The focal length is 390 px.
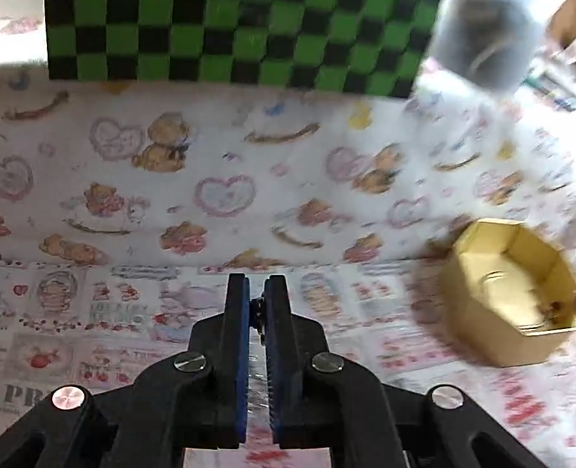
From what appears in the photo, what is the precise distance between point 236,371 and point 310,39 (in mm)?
133

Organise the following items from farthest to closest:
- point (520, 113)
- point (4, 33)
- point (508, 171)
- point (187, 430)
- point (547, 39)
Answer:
point (547, 39) → point (508, 171) → point (520, 113) → point (4, 33) → point (187, 430)

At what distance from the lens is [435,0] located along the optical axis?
0.15 m

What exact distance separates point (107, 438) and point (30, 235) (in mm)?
197

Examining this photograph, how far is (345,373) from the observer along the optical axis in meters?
0.08

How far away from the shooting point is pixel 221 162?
21.0 cm

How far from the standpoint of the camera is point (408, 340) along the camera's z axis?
25.0 centimetres

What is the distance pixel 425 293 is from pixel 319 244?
0.09 metres

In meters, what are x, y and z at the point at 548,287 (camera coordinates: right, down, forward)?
(0.238, 0.056, 0.297)

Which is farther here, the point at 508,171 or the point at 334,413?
the point at 508,171

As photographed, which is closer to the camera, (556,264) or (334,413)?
(334,413)

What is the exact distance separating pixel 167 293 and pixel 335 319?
11.0 centimetres

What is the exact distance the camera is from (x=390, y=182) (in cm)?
24.8

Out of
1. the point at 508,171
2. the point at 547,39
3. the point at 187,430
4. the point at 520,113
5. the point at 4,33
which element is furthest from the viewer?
the point at 547,39

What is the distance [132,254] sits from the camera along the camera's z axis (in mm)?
241

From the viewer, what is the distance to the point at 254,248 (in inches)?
10.40

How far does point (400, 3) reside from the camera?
144mm

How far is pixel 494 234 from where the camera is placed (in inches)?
12.37

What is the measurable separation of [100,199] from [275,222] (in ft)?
0.36

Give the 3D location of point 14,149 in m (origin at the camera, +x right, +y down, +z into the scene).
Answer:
(-0.146, -0.042, 0.169)

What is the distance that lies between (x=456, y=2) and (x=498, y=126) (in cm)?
9.0

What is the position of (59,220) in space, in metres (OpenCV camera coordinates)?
(-0.138, -0.005, 0.207)

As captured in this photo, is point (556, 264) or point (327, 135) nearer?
point (327, 135)
